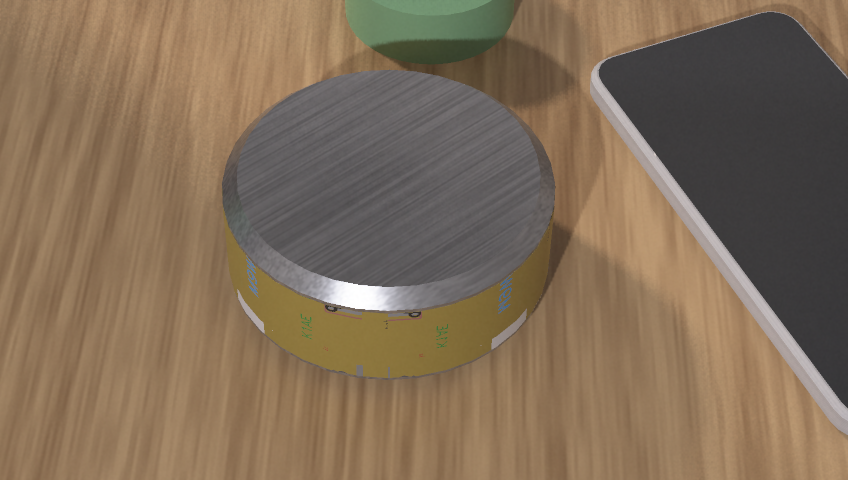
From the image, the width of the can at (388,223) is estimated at 8 centimetres.
